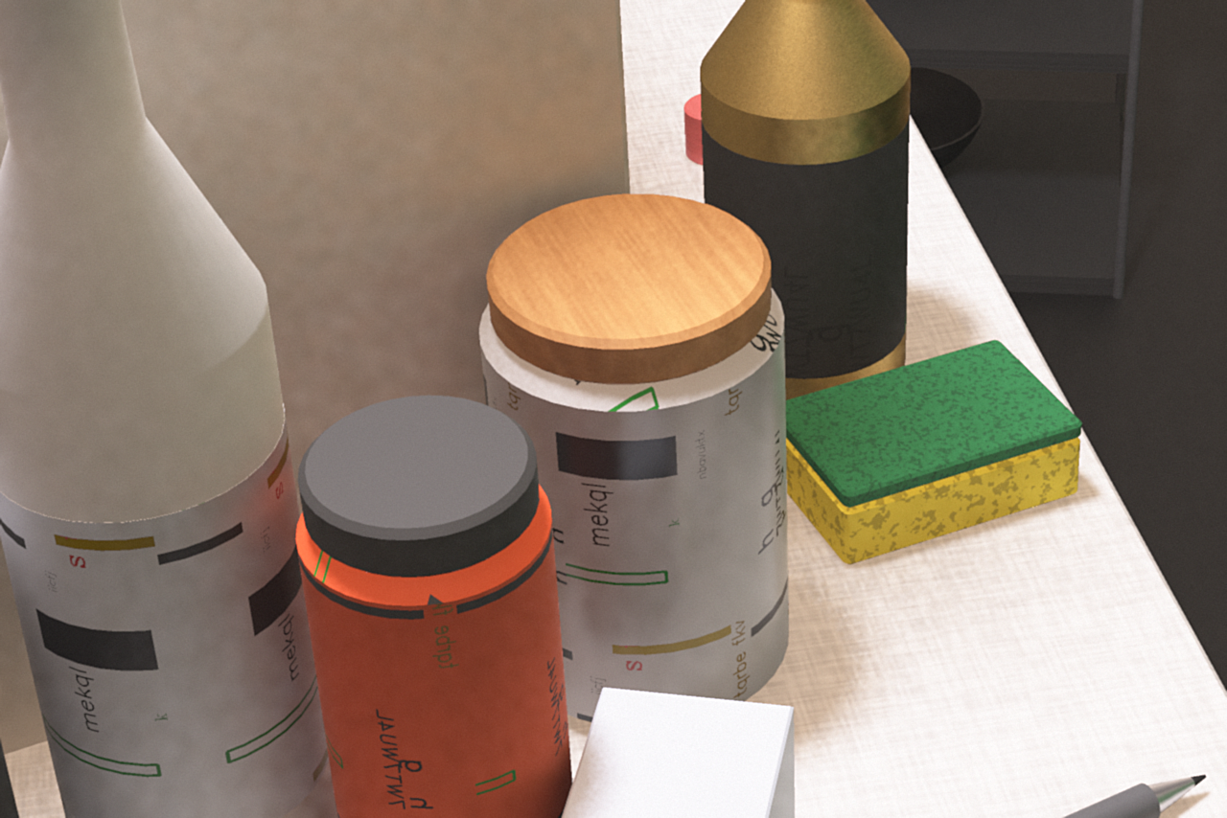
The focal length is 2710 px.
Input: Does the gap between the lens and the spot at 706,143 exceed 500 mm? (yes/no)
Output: yes
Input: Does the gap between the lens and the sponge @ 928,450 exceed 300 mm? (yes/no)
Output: yes
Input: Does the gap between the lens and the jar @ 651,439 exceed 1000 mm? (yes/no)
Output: no
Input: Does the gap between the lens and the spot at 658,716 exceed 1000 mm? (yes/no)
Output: no
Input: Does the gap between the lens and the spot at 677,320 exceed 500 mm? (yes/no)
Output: yes
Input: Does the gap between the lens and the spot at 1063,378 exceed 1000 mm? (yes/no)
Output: yes
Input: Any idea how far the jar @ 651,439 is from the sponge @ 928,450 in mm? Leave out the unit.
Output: 155
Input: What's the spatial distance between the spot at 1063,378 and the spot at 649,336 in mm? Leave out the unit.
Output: 1587
